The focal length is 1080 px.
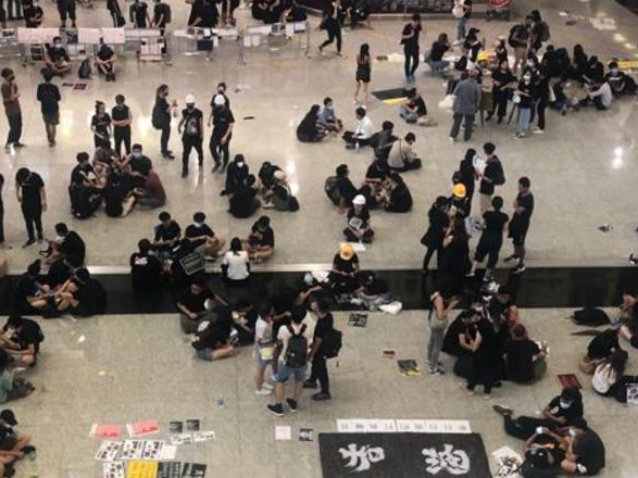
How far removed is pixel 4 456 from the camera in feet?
40.6

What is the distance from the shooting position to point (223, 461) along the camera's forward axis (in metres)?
12.9

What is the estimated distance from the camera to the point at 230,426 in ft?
44.4

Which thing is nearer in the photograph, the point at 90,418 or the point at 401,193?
the point at 90,418

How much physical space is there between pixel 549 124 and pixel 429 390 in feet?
34.3

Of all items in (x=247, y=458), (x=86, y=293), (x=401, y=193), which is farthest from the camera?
(x=401, y=193)

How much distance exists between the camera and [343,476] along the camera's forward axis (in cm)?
1274

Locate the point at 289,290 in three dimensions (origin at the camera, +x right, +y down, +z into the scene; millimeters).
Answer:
(-435, 762, 15760)

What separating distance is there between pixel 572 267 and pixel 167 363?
22.8 feet

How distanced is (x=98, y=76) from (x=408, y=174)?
851cm

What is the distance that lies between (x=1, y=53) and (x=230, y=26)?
5.76m

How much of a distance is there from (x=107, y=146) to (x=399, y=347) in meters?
7.25

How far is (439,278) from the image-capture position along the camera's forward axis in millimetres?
16416

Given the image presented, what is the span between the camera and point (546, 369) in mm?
14853

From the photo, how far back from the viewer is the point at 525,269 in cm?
1755

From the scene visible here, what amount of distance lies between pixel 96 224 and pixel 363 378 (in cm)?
625

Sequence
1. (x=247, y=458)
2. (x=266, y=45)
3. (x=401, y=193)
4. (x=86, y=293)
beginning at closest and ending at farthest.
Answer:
(x=247, y=458) → (x=86, y=293) → (x=401, y=193) → (x=266, y=45)

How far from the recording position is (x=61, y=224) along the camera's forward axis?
16606 millimetres

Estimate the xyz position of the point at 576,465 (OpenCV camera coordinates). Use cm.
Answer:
(305, 269, 1281)

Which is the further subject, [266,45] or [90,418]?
[266,45]

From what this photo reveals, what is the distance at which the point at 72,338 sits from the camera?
15.2m

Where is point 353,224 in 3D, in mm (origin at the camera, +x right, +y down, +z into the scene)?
(571, -234, 18108)

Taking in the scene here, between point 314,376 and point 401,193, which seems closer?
point 314,376
